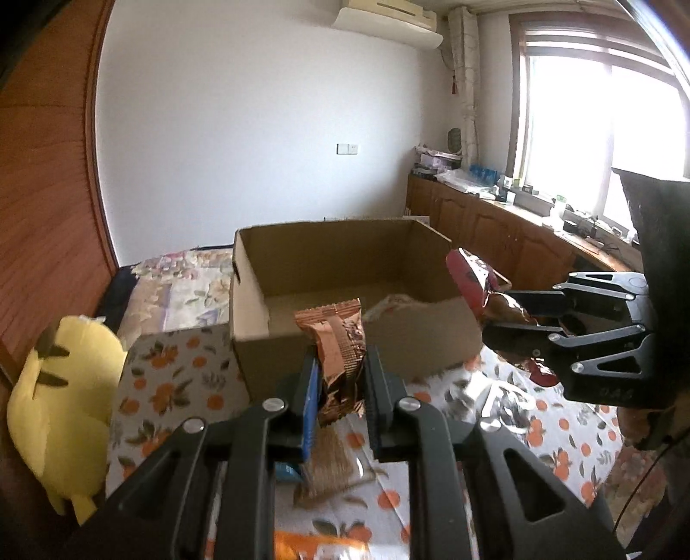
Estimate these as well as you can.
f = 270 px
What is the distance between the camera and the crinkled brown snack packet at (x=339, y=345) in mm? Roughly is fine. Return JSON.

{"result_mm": 116}

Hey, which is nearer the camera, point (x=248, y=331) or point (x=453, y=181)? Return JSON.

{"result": "point (x=248, y=331)"}

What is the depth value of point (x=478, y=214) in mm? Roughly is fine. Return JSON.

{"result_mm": 1561}

